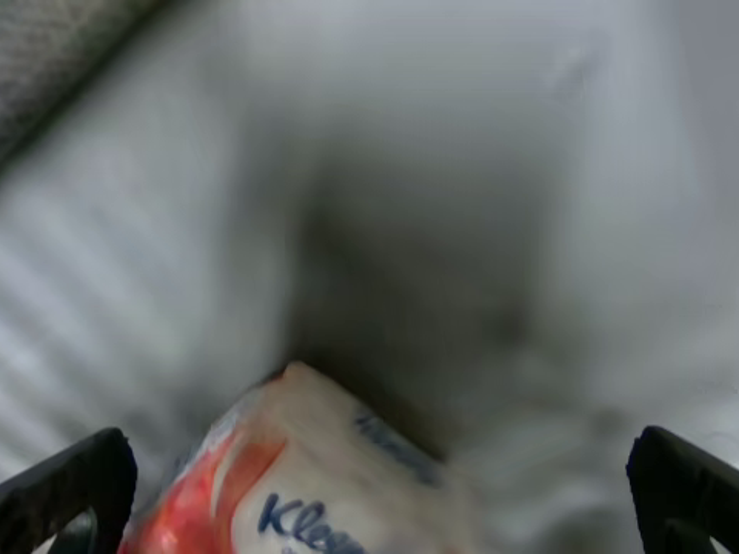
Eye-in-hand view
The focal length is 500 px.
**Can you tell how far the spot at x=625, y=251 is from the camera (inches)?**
roughly 4 in

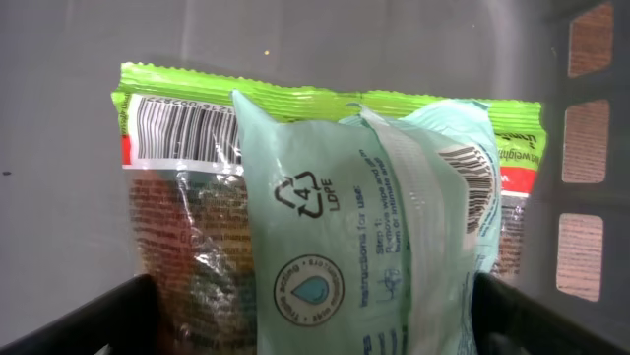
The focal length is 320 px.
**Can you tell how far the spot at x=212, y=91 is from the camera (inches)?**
roughly 4 in

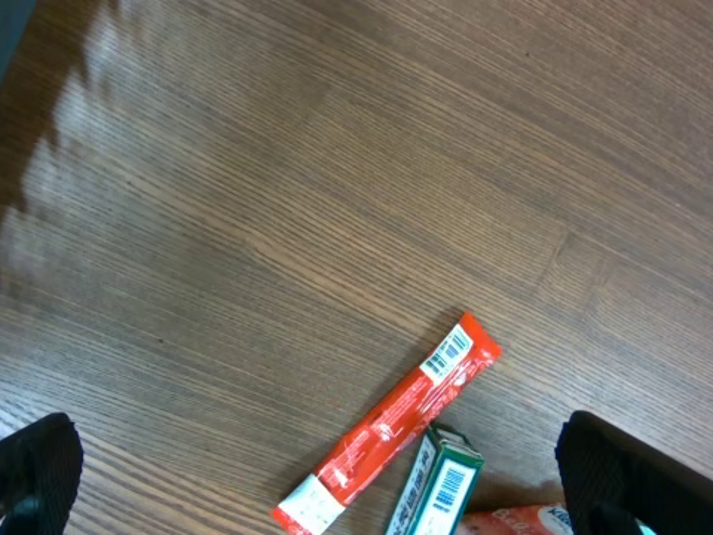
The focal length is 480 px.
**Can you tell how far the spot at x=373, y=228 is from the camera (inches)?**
roughly 11 in

